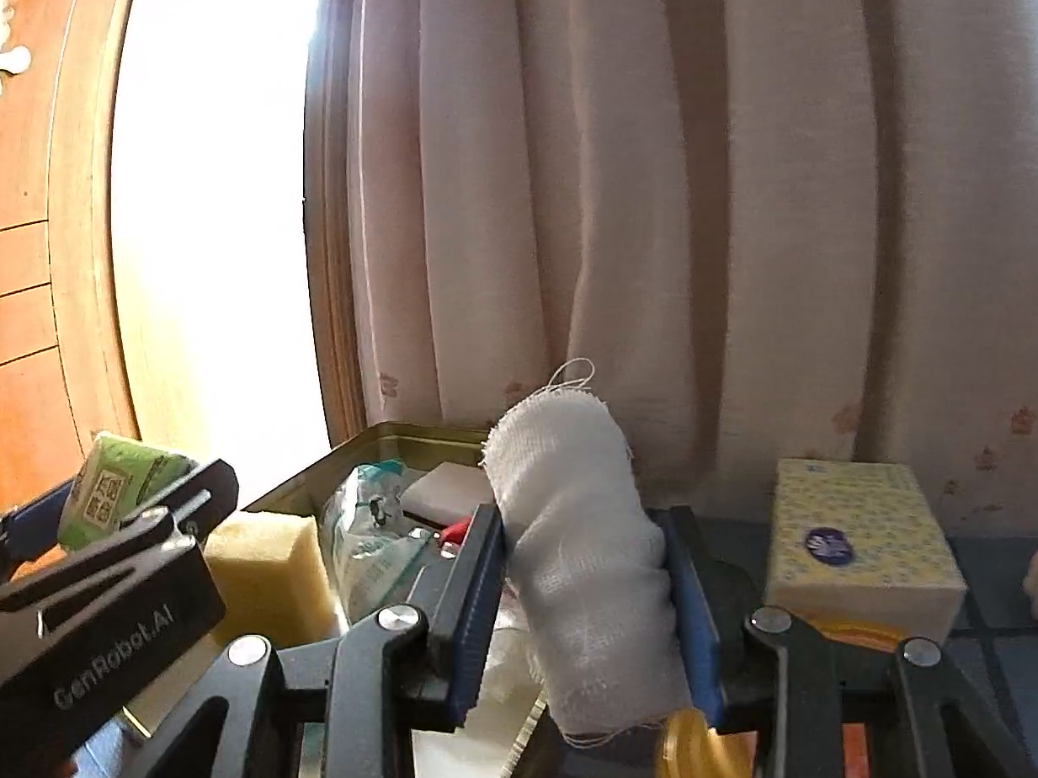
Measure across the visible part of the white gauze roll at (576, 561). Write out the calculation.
Actual size ≈ 3.4 cm
Edges: (512, 581), (662, 536)
Apparent size = sqrt((662 - 512)^2 + (581 - 536)^2) = 157 px
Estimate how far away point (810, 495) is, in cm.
24.9
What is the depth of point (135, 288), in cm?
76.7
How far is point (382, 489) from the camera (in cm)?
28.3
